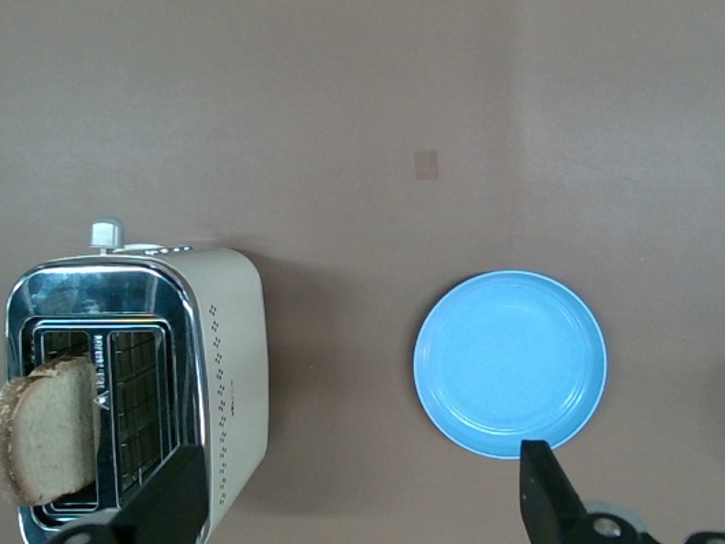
Prompt: The blue plate @ 509,351 right of the gripper?
(1) No
(2) Yes
Response: 2

Prompt: How far forward of the tool tip is the blue plate @ 509,351, along the tool axis?
(1) 28.1 inches
(2) 8.6 inches
(3) 15.5 inches
Response: 3

Prompt: Looking at this frame, how far are the fingertips from the slice @ 45,413?
(1) 13.1 inches
(2) 6.3 inches
Response: 1

